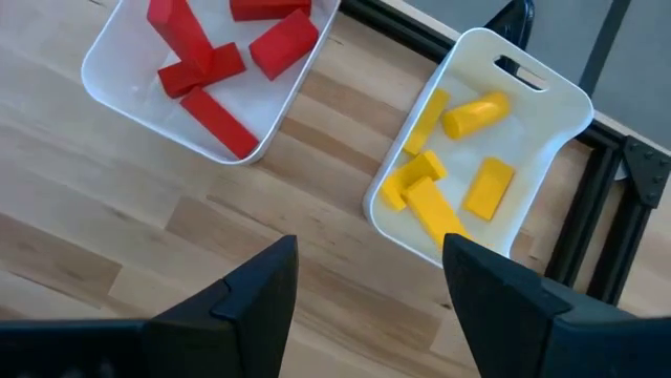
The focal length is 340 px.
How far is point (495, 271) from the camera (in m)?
0.078
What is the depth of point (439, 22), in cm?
36.5
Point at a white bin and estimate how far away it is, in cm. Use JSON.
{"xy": [129, 53], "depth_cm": 27.8}
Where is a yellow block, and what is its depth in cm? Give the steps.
Pixel: (495, 174)
Edges: (475, 213), (501, 162)
Apparent size = √((501 - 475)² + (213 - 162)²) = 57 px
True size ≈ 6.2 cm
Distance = focal length · true size / apparent size = 340 · 6.2 / 57 = 37.0 cm
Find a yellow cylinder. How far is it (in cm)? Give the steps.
Pixel: (483, 111)
Edges: (445, 129), (509, 100)
Apparent size = √((509 - 445)² + (129 - 100)²) = 70 px
True size ≈ 7.4 cm
Distance = focal length · true size / apparent size = 340 · 7.4 / 70 = 35.9 cm
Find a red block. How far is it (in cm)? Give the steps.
Pixel: (287, 41)
Edges: (258, 64), (311, 23)
Apparent size = √((311 - 258)² + (64 - 23)²) = 67 px
True size ≈ 6.3 cm
Distance = focal length · true size / apparent size = 340 · 6.3 / 67 = 32.0 cm
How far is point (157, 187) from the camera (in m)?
0.322
